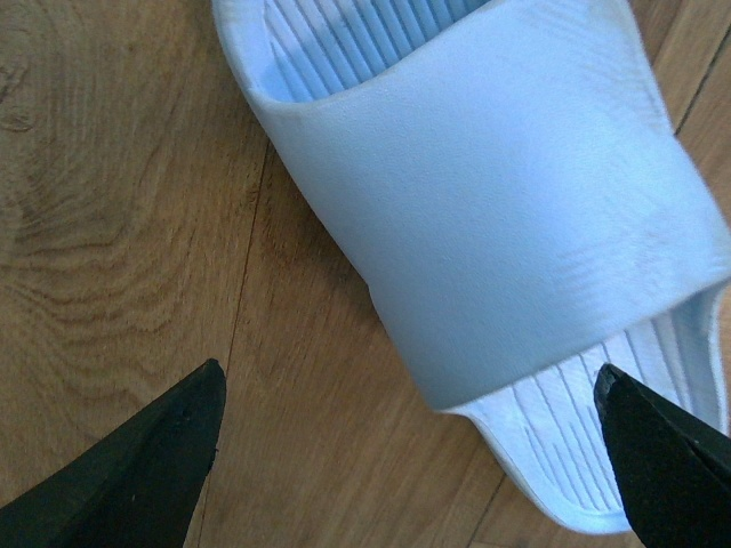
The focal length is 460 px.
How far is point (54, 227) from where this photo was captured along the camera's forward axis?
14.4cm

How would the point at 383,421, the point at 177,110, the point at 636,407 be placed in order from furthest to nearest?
the point at 383,421
the point at 177,110
the point at 636,407

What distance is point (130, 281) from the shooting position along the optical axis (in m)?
0.150

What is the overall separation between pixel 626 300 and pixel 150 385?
0.505ft

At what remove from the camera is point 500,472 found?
7.08 inches

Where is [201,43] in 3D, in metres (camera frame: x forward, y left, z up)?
(0.126, 0.045, 0.066)

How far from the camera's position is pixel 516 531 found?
19.0 centimetres

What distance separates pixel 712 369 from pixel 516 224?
11.1 cm

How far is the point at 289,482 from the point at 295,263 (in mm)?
93

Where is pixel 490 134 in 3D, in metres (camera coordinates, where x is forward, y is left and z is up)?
(0.090, -0.025, 0.029)

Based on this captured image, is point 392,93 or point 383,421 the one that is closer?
point 392,93

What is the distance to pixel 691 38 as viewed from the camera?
128 millimetres

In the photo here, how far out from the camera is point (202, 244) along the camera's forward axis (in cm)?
14.6

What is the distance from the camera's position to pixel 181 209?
14.2 cm

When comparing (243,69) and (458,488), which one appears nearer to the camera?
(243,69)

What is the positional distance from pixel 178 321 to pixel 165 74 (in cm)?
7.8

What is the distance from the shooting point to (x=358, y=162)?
9.6 cm

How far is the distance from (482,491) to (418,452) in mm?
33

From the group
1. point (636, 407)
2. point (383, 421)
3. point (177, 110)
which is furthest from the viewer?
point (383, 421)

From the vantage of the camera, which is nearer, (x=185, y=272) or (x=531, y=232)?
(x=531, y=232)

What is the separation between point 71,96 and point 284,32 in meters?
0.069

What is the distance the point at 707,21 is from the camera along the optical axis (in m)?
0.126

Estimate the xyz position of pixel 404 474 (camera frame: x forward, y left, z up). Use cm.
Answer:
(18.0, -1.6, -7.7)
